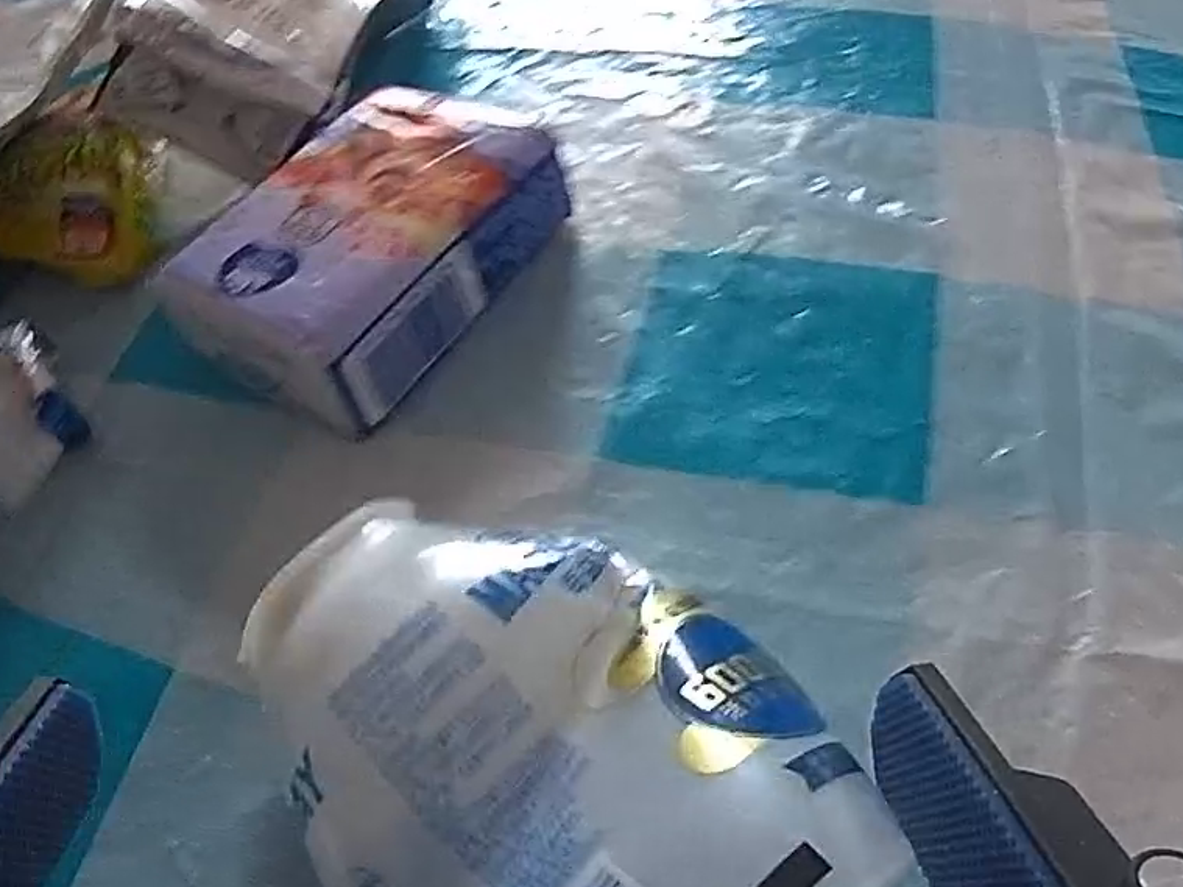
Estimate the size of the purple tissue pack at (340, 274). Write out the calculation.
True span: about 7.7 cm
Edges: (237, 379), (504, 111)
Span in the image = sqrt((504 - 237)^2 + (379 - 111)^2) = 378 px
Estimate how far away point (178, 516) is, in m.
0.17
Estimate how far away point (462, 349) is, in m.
0.19
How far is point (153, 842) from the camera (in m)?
0.13
